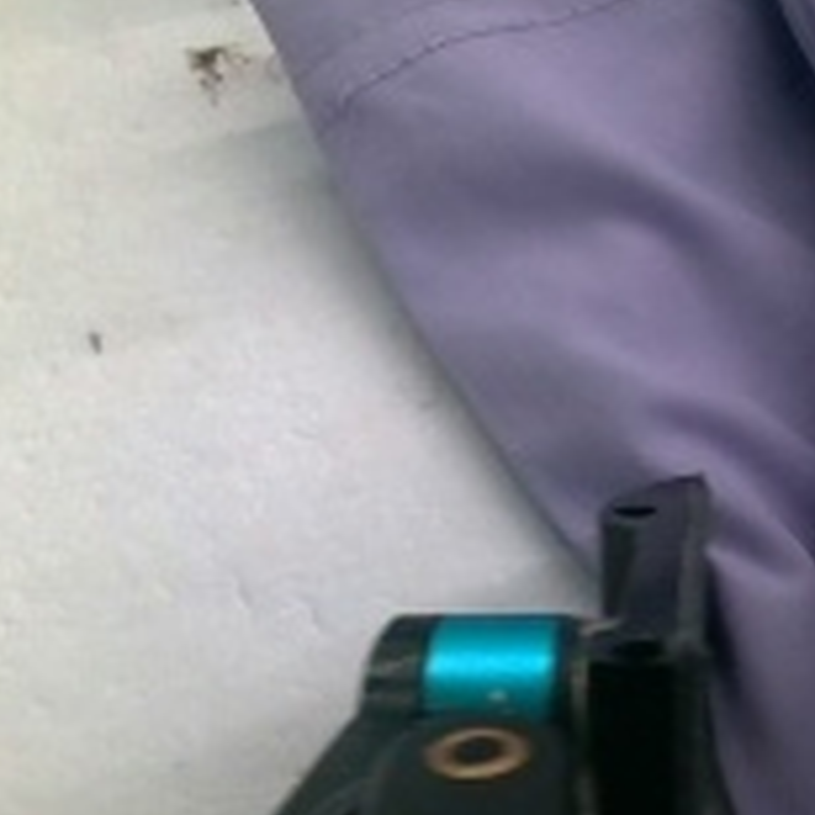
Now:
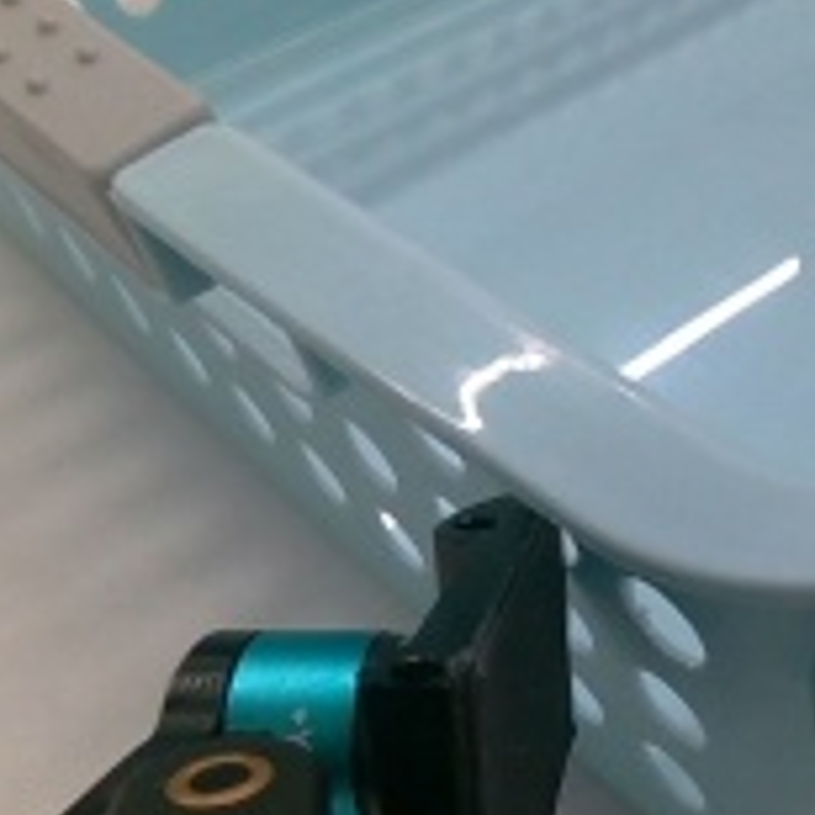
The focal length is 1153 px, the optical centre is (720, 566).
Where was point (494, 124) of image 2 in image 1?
out of view
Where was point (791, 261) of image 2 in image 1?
out of view
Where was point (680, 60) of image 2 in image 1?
out of view
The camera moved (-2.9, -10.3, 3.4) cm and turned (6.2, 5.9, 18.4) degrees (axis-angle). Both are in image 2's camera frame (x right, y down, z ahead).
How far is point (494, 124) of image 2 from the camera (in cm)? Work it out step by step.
Same point in image 1: out of view, so can't triangulate
Depth by eye ~ 22.7 cm
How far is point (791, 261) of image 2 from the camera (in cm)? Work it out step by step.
Same point in image 1: out of view, so can't triangulate
Depth by eye ~ 20.7 cm
